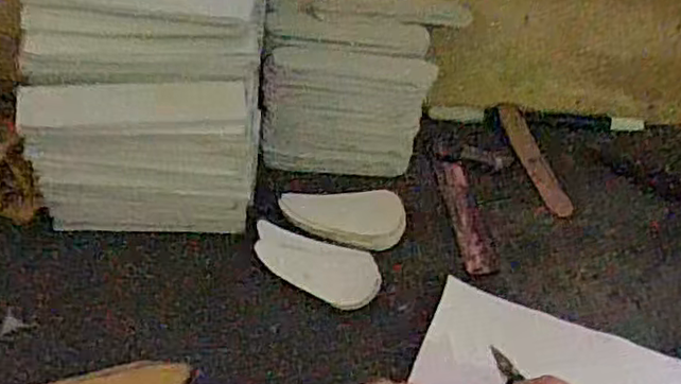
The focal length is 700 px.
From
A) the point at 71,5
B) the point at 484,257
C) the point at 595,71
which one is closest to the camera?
the point at 71,5

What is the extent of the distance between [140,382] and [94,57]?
0.527 feet

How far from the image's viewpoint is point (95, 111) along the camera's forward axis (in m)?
0.35

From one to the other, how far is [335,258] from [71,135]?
153 millimetres

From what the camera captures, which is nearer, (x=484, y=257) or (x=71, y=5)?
(x=71, y=5)

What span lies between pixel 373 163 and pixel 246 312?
0.397 ft

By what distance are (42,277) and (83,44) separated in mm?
124

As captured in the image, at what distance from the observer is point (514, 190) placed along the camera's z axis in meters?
0.44

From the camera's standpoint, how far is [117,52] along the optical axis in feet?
1.14

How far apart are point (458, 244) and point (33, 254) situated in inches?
9.33

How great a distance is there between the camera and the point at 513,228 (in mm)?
421

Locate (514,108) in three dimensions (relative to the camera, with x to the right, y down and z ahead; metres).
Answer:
(0.117, -0.056, 0.469)

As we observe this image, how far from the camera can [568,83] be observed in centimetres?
46.6

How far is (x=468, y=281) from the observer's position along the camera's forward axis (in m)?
0.39

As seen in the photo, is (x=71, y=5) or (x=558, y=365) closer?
(x=71, y=5)

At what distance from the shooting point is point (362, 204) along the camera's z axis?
0.41m

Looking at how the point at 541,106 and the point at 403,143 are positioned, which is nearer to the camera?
the point at 403,143

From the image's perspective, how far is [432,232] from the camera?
41.2 cm

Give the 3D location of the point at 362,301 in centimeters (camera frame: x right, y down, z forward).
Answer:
(1.2, 5.9, 37.8)

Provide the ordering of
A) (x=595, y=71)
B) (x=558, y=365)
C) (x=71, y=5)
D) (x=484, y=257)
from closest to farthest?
(x=71, y=5) → (x=558, y=365) → (x=484, y=257) → (x=595, y=71)

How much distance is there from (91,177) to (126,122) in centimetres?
3.5

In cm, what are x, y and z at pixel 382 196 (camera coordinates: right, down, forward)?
(2.4, 0.3, 40.8)

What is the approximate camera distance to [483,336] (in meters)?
0.37
